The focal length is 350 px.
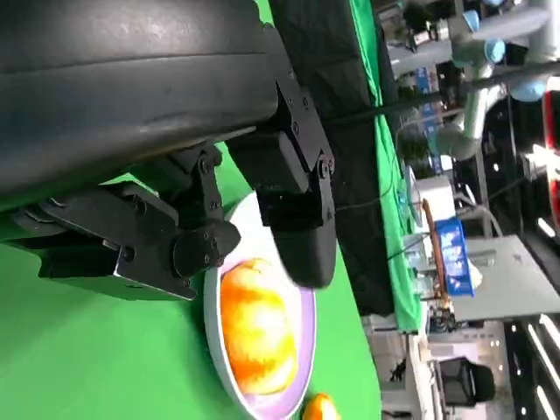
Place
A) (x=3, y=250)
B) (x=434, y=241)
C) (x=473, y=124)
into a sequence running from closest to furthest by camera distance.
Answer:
(x=3, y=250)
(x=434, y=241)
(x=473, y=124)

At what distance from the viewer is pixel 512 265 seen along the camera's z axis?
4.577ft

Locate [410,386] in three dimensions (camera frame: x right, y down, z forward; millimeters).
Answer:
(413, 576, 1120)

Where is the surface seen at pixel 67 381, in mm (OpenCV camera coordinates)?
(-95, 75, 149)

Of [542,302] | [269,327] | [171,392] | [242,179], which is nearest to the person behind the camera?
[171,392]

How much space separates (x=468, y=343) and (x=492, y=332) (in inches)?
14.05

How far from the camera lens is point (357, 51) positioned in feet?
2.644

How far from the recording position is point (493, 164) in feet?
16.741

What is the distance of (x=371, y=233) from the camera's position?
3.127 feet

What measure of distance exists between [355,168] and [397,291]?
0.384 m

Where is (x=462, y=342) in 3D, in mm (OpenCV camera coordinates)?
(2596, 1927, 4993)

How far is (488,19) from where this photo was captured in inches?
55.33

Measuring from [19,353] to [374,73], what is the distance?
92.2 centimetres

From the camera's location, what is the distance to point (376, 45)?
93.2 cm

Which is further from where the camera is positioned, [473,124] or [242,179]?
[473,124]

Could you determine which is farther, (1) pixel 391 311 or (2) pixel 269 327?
(1) pixel 391 311

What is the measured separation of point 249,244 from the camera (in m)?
0.318

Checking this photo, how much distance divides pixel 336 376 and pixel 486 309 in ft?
3.307

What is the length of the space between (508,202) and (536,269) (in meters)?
4.651

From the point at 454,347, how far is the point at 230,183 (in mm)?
5705

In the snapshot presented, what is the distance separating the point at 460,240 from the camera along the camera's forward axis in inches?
39.48

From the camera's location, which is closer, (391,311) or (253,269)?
(253,269)

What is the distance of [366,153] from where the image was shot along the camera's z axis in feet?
2.846
